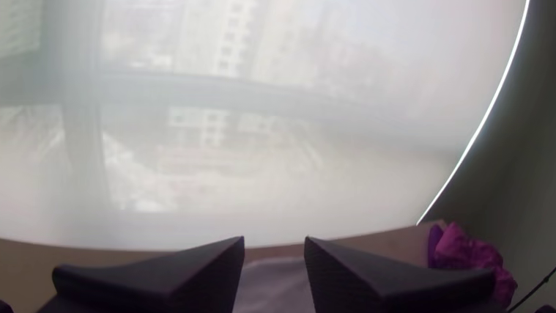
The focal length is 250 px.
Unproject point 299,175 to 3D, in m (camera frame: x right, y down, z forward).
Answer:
(0.057, 0.051, 0.678)

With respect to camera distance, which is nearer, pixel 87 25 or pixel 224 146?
pixel 87 25

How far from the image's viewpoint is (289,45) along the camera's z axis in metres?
0.48

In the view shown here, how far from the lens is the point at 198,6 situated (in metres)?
0.38

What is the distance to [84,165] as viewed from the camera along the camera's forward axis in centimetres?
46.3

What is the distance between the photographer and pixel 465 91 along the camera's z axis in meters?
0.69

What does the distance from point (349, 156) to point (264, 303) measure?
0.48 m

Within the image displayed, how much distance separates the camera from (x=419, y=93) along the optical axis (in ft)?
2.11

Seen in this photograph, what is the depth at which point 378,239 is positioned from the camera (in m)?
0.54

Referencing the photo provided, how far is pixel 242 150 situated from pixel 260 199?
0.548 ft

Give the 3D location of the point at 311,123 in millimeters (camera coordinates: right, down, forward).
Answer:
(81, -80, 602)

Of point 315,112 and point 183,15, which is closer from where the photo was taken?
point 183,15

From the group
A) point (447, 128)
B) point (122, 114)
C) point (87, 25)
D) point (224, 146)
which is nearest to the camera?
point (87, 25)

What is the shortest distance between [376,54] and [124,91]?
0.56 meters

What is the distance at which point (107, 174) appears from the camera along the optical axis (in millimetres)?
496

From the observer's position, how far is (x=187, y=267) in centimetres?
5.6

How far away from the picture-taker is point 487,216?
1340 millimetres

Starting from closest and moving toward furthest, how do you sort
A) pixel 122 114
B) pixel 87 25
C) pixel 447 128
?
pixel 87 25 < pixel 122 114 < pixel 447 128

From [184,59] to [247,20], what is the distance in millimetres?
140

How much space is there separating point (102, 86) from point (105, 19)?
0.13m

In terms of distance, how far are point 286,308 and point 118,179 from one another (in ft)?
1.54

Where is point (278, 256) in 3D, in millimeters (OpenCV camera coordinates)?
(0, 179, 430)
